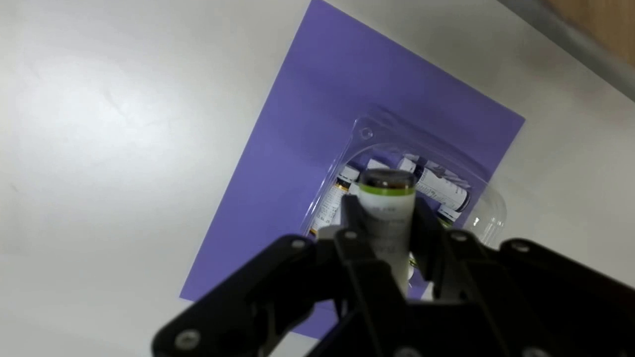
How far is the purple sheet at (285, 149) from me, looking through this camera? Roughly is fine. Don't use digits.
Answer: thirty-six centimetres
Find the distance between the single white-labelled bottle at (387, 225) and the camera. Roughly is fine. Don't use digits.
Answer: fifteen centimetres
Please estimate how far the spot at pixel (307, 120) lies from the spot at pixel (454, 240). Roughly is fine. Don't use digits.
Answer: twenty-five centimetres
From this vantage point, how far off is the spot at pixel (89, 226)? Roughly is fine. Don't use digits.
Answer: thirty-five centimetres
